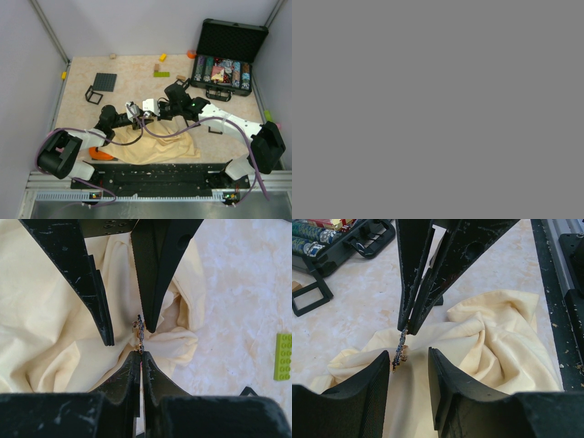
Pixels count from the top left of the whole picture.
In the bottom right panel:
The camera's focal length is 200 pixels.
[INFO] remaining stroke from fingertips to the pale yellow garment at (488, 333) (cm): 9.9
